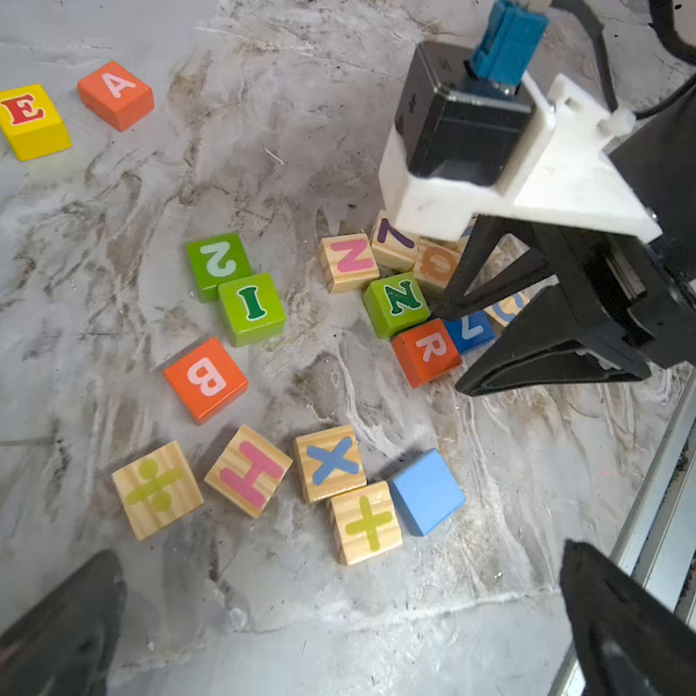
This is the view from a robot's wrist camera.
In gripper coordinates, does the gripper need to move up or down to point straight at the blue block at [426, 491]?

down

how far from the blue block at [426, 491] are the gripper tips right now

13.8cm

